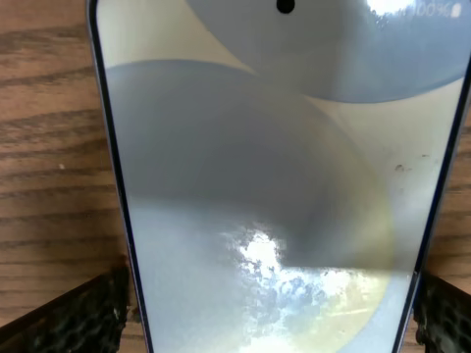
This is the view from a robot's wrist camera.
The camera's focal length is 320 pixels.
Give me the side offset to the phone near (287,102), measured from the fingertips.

0.4 cm to the right

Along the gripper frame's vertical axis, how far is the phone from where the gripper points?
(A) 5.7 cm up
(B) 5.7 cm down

A

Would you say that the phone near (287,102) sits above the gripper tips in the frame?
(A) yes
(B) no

A

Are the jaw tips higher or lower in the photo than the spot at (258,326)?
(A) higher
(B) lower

A

